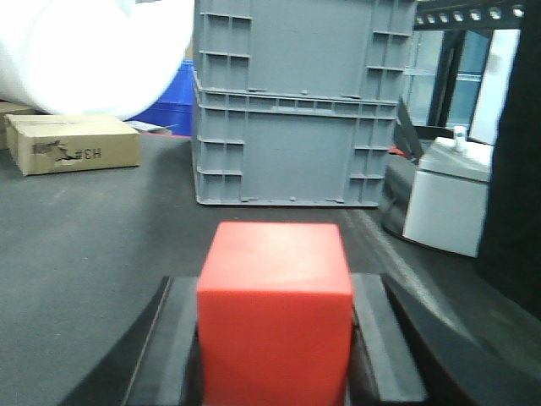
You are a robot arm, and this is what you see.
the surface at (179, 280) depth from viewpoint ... 114 millimeters
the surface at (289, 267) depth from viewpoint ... 93 millimeters
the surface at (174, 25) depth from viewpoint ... 1375 millimeters
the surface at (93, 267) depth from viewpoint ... 594 millimeters
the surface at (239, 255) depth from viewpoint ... 98 millimeters
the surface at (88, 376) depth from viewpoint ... 76 millimeters
